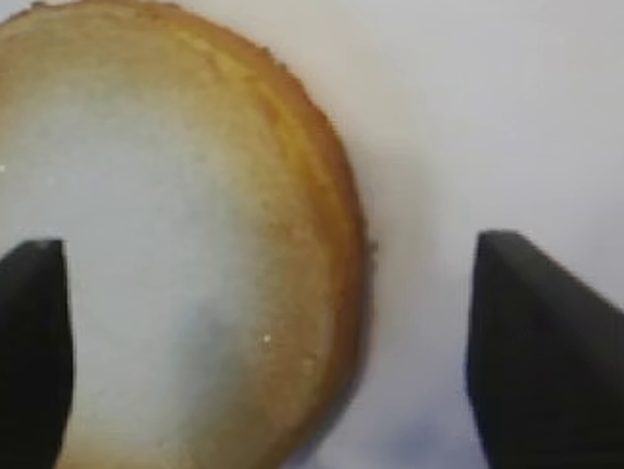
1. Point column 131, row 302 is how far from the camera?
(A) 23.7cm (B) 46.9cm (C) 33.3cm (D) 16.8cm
D
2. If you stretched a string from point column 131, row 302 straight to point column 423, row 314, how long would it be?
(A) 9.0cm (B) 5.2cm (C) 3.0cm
B
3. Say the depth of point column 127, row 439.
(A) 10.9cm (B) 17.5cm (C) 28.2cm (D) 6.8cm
B
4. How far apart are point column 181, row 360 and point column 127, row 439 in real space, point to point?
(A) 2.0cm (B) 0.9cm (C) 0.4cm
A
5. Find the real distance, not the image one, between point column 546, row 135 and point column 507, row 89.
1.0cm
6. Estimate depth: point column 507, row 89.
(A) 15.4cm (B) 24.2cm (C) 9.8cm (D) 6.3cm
A
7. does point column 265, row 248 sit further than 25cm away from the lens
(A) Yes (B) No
B
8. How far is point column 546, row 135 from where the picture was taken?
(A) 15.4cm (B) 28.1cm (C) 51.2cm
A
